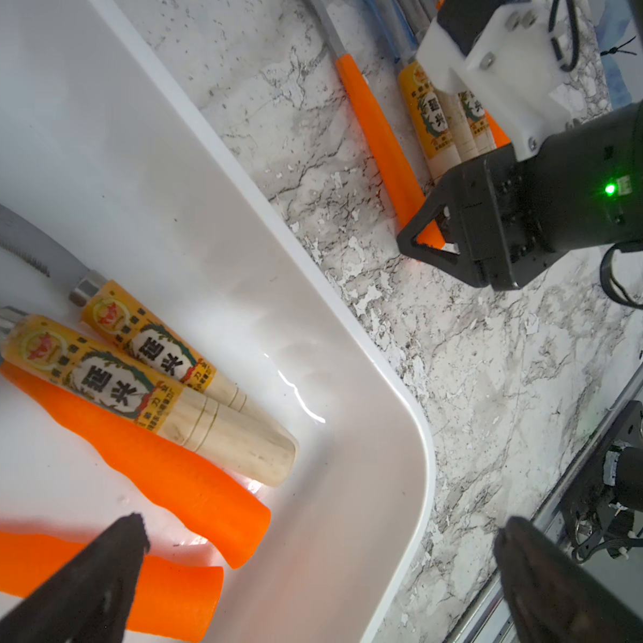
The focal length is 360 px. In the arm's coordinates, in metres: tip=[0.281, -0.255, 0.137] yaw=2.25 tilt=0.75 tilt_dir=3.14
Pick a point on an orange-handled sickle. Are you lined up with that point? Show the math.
Orange-handled sickle: at (176, 476)
Spot straight below the gripper: (223, 458)
Error right in the picture: about -0.017 m
Error up in the picture: about -0.011 m
Picture right, in the arm's axes = (cos(yaw), sin(yaw)) = (cos(2.25), sin(2.25)) = (-0.628, 0.778)
Picture up, in the arm's axes = (-sin(yaw), cos(yaw)) = (-0.778, -0.628)
Move = error right * picture right + error up * picture up = -0.017 * (-0.628, 0.778) + (-0.011) * (-0.778, -0.628) = (0.019, -0.006) m
Target = tip + move = (0.281, -0.255) + (0.019, -0.006) = (0.300, -0.261) m
Length of the move = sqrt(0.019^2 + (-0.006)^2) = 0.01992 m
Lined up (within 0.02 m)? 0.01992 < 0.02, so yes
